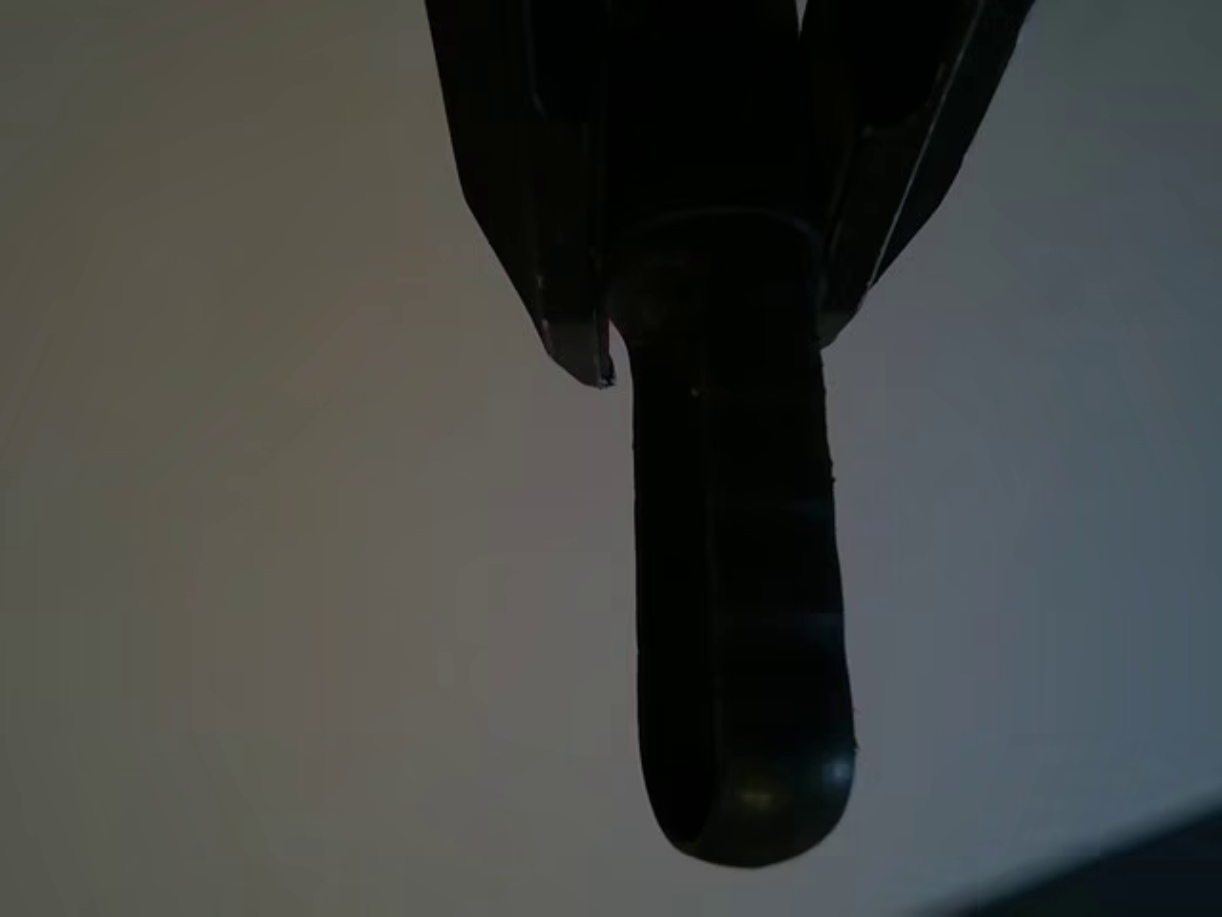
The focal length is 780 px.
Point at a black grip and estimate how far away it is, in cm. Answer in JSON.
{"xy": [697, 434], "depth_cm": 6.3}
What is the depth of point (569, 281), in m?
0.075
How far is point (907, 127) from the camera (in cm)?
6.4
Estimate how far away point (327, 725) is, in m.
0.289
